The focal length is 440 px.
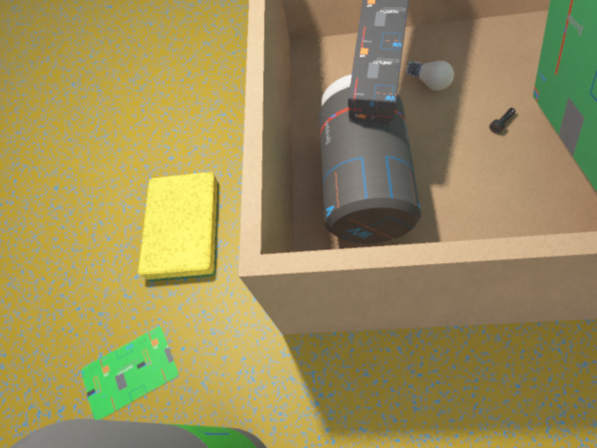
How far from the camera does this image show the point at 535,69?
0.512 metres

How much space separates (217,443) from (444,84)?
0.430m

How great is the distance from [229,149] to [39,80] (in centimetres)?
31.7

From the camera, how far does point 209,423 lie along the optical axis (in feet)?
1.279

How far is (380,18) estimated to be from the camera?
0.380 m

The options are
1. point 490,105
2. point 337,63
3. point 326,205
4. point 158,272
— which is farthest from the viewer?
point 337,63

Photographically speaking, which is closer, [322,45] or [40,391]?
[40,391]

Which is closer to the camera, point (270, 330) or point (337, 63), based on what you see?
point (270, 330)

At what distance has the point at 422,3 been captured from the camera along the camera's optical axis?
536 mm

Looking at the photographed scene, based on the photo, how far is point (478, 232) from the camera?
43.3cm

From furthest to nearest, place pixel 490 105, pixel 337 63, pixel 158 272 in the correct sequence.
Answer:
pixel 337 63 > pixel 490 105 > pixel 158 272

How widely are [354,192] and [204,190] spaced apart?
0.582 ft

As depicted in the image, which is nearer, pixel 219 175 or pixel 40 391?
pixel 40 391

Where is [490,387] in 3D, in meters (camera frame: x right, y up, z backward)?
(0.165, -0.141, -0.375)

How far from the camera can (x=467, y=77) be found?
1.703 feet

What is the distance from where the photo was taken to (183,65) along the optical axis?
1.937ft

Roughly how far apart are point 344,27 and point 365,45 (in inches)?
8.46

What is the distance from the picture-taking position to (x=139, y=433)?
183 millimetres

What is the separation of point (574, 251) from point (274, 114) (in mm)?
249

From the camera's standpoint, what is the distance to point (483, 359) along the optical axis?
385 mm

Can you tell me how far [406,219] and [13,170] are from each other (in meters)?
0.484

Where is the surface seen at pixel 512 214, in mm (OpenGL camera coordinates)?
(215, 10, -437)

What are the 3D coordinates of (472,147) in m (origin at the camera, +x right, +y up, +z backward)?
(0.190, 0.084, -0.477)
